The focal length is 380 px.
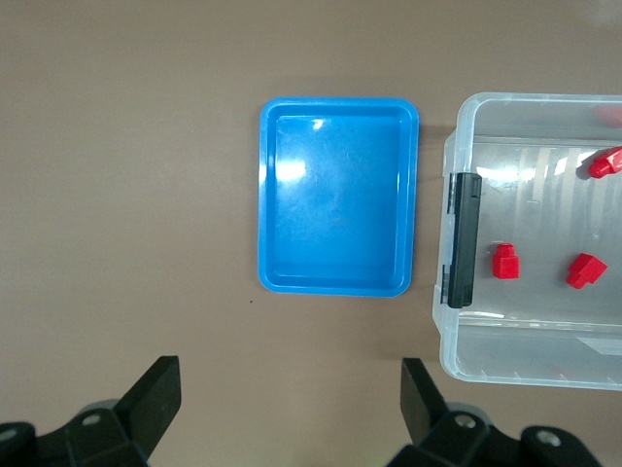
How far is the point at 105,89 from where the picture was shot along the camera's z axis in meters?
0.669

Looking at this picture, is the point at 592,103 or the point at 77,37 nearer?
the point at 592,103

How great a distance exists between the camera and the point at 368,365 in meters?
0.696

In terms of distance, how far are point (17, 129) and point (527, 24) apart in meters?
0.914

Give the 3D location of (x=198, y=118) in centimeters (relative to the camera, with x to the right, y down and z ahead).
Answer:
(-20.4, -21.2, 66.5)

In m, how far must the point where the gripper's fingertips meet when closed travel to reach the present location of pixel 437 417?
0.071

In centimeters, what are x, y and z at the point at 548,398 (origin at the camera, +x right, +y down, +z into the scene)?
(43.0, 29.4, 68.4)

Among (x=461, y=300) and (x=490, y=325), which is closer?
(x=461, y=300)

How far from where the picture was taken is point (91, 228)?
69.9 cm

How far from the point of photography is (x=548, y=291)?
0.660 metres

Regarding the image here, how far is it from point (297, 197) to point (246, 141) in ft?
0.438

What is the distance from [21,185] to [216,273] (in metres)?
0.401

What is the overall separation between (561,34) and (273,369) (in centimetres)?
76.3

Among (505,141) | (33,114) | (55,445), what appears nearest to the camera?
(55,445)

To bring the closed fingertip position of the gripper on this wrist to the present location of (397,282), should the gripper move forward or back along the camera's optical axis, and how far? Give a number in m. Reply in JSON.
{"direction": "forward", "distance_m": 0.491}

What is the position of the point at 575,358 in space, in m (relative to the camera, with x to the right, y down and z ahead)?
(0.405, 0.187, 0.578)

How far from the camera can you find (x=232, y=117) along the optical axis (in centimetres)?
66.2

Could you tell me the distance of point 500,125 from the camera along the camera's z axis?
0.569 metres

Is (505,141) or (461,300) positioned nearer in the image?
(461,300)

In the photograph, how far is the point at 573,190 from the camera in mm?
639

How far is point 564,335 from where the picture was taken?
652 millimetres

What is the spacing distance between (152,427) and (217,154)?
1.954ft

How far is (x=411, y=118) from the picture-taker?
0.617 metres

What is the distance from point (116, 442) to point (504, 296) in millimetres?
692

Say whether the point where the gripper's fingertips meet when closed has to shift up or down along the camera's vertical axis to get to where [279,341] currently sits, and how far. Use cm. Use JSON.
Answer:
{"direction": "down", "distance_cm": 13.2}

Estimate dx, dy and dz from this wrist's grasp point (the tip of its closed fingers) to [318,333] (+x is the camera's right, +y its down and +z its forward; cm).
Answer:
(1.8, 11.4, 53.1)

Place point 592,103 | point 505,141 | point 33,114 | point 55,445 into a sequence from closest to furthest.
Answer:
point 55,445 → point 592,103 → point 505,141 → point 33,114
